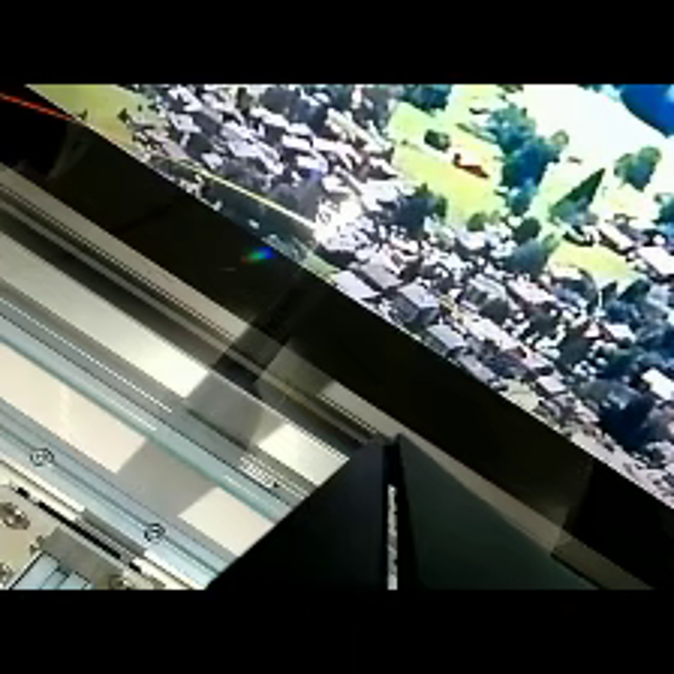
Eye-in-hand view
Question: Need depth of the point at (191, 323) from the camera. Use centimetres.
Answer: around 26.2 centimetres

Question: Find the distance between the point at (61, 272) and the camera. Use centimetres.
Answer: around 27.0 centimetres

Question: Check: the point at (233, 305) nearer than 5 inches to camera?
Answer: nope

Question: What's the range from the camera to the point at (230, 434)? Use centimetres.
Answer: around 28.7 centimetres

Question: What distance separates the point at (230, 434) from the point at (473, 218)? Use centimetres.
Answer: around 13.6 centimetres

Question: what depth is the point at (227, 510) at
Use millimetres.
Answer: around 312 millimetres

